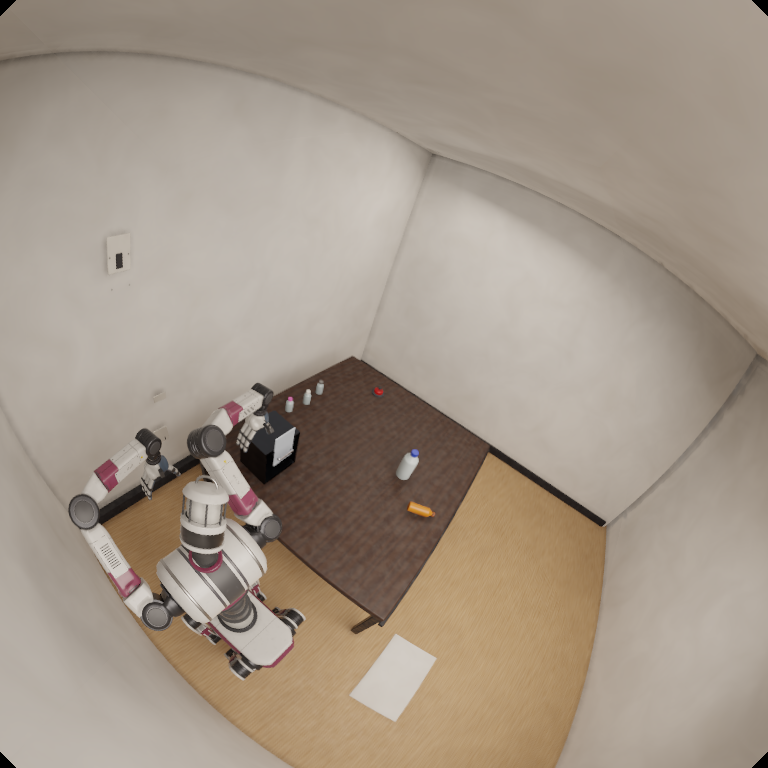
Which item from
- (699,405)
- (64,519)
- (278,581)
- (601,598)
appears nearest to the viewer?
(64,519)

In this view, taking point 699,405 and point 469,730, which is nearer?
point 469,730

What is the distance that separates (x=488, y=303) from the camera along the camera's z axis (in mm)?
2919

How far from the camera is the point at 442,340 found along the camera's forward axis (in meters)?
3.334

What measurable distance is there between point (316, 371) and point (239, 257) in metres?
1.708

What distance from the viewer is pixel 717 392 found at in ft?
6.087

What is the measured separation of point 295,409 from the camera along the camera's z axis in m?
2.065

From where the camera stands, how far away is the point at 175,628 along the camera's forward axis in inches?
48.83

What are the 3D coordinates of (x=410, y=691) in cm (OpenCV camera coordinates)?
(16.8, 194.4, 135.6)

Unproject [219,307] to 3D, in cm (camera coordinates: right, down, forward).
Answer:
(-101.6, -47.3, 176.3)

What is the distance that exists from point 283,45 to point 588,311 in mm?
2874

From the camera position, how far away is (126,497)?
5.486ft

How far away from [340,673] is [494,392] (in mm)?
2875

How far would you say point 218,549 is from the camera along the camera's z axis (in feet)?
2.152

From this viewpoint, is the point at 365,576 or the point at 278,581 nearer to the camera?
the point at 365,576

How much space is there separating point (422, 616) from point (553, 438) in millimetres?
2203

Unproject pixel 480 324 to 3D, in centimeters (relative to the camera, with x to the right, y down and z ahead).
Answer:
(95.7, -59.0, 304.4)

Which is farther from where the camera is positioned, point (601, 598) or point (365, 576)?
point (601, 598)

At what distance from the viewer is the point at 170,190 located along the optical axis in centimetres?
106.2

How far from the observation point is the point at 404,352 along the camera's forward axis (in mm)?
3644

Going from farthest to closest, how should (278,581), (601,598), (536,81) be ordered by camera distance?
(601,598) > (278,581) > (536,81)

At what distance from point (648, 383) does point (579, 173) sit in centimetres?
218.6

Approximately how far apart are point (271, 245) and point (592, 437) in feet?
10.939
